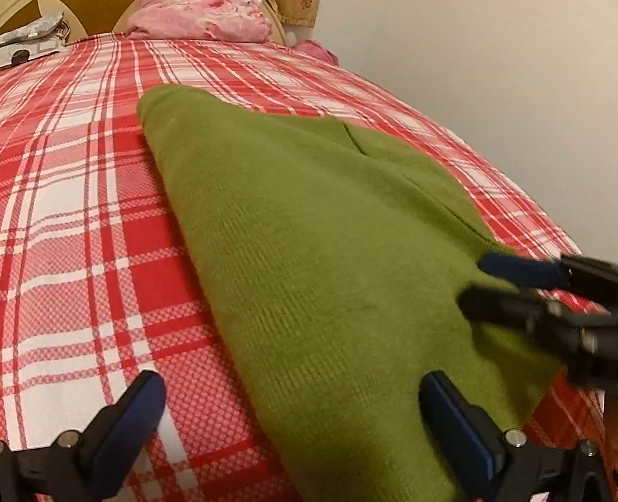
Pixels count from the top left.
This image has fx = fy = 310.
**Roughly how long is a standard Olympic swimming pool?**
About 50 metres.

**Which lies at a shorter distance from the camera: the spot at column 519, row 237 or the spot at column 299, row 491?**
spot at column 299, row 491

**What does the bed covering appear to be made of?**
It looks like it's made of woven fabric.

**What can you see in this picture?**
A green piece of knit fabric lies on a bed with a red and white plaid cover, with dark gripper fingers around it and a pink bundle of fabric in the background.

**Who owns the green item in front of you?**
I can't tell from the photo who owns it.

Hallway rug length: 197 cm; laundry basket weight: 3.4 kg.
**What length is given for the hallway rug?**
The hallway rug's length is given as 197 cm.

